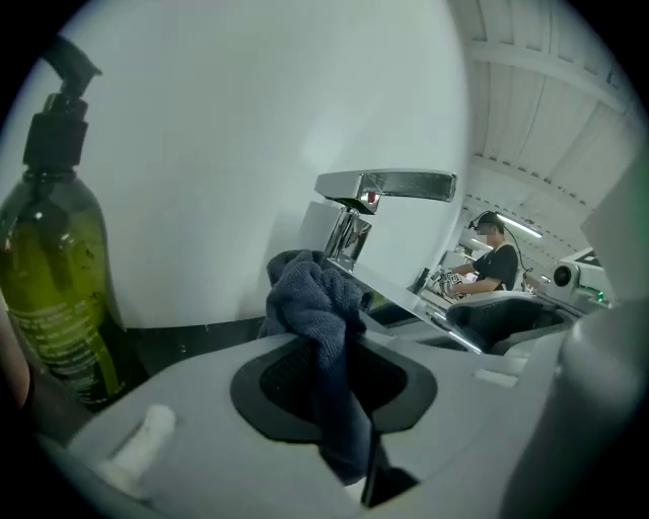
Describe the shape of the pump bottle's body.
The bottle's body is roughly cylindrical, with rounded shoulders narrowing to the neck.
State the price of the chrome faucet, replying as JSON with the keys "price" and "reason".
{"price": null, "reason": "The photo can't show what the faucet cost."}
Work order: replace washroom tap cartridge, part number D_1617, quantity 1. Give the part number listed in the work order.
Part number D_1617
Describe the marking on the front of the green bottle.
It has several lines of small, pale printed text.
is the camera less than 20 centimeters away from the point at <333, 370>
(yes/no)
yes
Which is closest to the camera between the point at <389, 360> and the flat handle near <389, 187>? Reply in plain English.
The nearer to the camera, of the point at <389, 360> and the flat handle near <389, 187>, is the point at <389, 360>.
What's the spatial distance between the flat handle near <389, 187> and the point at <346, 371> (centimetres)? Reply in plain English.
A string stretched from the flat handle near <389, 187> to the point at <346, 371> would measure 12.8 centimeters.
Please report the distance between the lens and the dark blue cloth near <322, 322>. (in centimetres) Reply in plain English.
The range from the camera to the dark blue cloth near <322, 322> is 9.3 centimeters.
